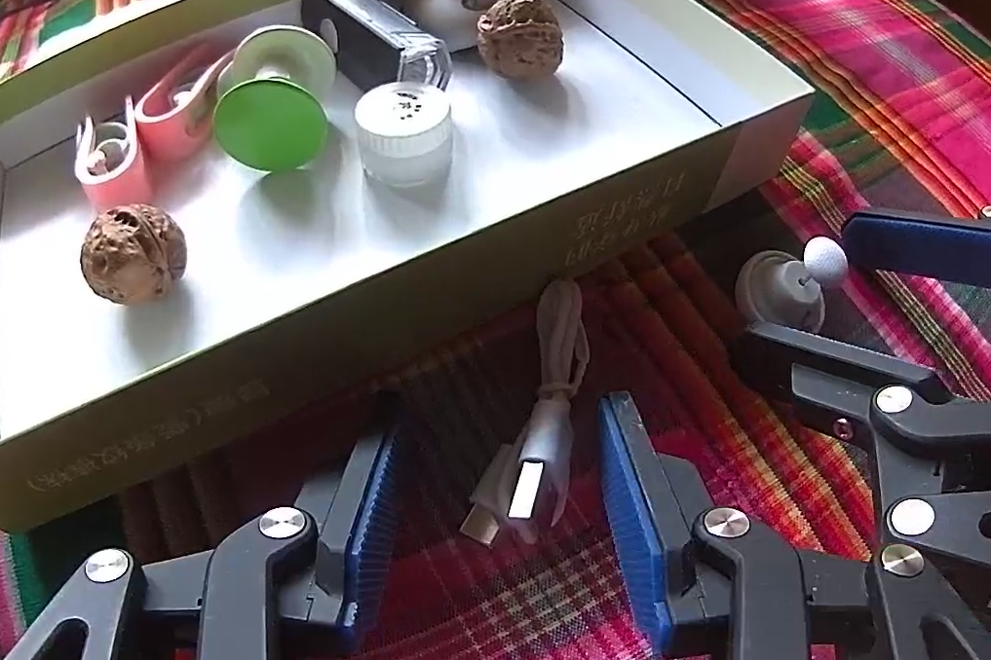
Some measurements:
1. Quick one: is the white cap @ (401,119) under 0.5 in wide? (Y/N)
N.
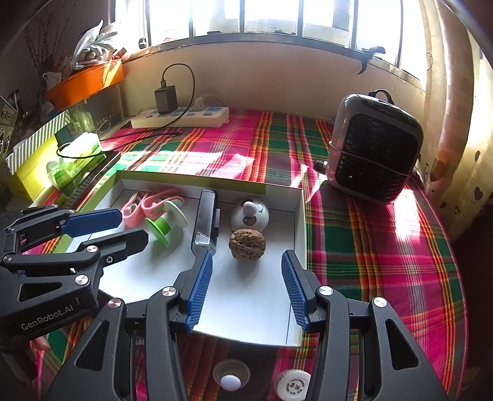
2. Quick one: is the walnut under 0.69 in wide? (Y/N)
N.
